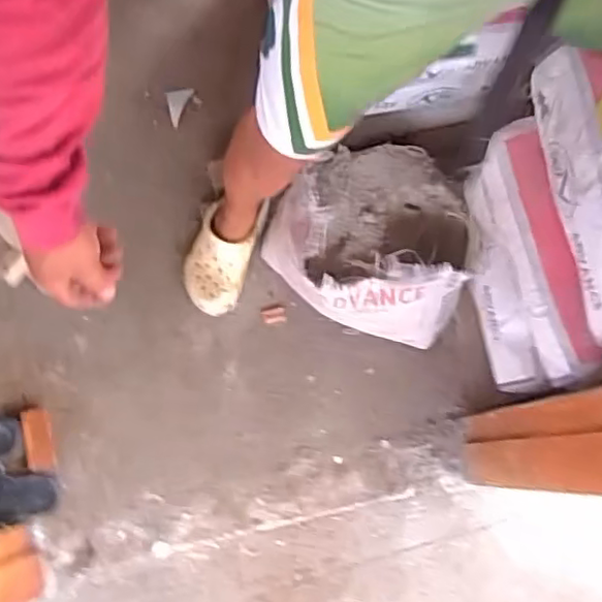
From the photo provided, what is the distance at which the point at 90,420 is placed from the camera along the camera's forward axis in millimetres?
1129

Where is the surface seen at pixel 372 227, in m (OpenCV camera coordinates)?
(0.116, -0.120, 1.066)

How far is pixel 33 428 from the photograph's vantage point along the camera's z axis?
3.638 ft

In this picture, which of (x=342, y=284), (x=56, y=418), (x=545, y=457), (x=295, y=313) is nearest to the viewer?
(x=545, y=457)

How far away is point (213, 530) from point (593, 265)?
2.438ft

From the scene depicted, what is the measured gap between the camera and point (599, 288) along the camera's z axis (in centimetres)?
75.1

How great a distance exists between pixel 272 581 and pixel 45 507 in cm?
41.9

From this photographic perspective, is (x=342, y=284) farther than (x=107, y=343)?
No

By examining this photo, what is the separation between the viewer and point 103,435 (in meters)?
1.13

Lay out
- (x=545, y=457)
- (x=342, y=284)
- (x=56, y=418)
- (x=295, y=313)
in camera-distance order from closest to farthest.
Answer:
(x=545, y=457) → (x=342, y=284) → (x=56, y=418) → (x=295, y=313)

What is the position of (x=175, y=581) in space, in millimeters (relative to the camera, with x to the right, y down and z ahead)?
(-225, 500, 1140)

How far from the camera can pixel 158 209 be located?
49.46 inches

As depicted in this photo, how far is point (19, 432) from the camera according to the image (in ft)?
3.63

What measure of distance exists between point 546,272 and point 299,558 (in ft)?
2.24

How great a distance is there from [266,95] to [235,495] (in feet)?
2.32

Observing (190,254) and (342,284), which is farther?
(190,254)

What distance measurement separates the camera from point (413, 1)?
1.941ft

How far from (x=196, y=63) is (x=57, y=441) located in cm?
80.5

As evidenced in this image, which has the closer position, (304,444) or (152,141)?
(304,444)

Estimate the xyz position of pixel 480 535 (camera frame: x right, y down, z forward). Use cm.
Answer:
(33.7, 44.2, 124.5)

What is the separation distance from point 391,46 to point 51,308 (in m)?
0.82

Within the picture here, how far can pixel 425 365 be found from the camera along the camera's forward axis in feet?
4.01

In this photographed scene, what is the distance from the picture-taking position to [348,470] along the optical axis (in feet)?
3.82
